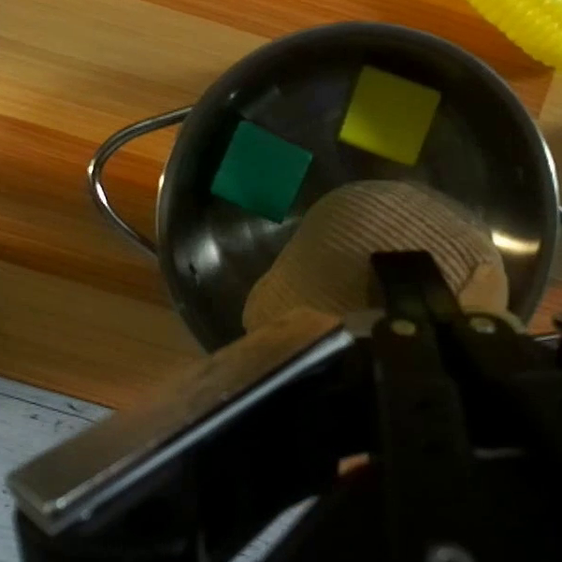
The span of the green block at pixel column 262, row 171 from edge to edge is 0.027 m.
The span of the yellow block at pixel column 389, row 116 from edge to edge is 0.029 m.
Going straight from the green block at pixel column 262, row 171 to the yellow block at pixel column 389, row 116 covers 0.047 m.
